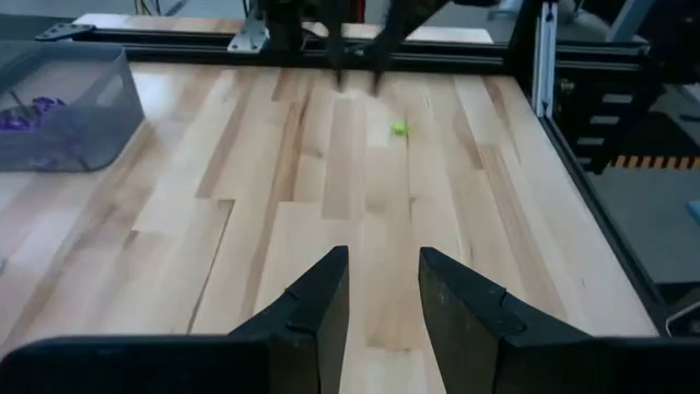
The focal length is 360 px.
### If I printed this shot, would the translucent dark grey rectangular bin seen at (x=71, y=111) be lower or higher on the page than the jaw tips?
The translucent dark grey rectangular bin seen at (x=71, y=111) is higher in the shot.

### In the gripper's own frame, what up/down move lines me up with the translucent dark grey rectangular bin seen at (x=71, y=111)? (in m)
It's 0.022 meters up.

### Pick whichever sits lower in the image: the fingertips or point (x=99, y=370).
Point (x=99, y=370) is lower in the image.

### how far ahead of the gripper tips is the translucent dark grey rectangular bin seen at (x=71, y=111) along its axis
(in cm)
I'd say 23.9 centimeters.

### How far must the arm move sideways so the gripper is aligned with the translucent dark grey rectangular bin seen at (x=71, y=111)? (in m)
It comes to 0.275 meters to the left.

